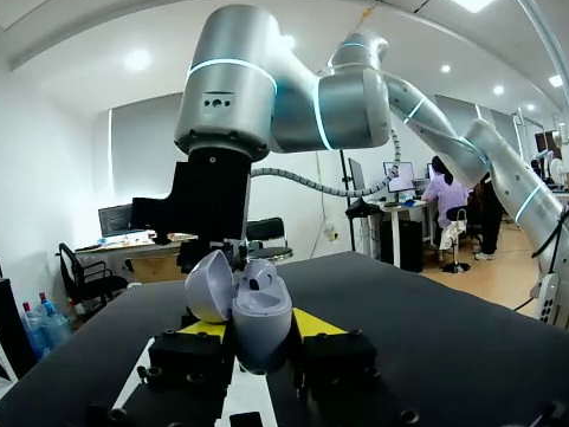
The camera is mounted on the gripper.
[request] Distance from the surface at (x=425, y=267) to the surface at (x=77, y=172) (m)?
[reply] 4.114 meters
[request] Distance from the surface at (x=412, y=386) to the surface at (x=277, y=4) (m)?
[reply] 2.219 meters
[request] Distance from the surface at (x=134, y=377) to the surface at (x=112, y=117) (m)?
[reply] 3.399 meters
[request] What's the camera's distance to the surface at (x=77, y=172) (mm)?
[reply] 2134 millimeters
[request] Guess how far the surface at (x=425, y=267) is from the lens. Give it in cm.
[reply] 240.1 centimeters
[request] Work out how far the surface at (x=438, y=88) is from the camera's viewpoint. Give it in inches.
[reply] 124.2 inches
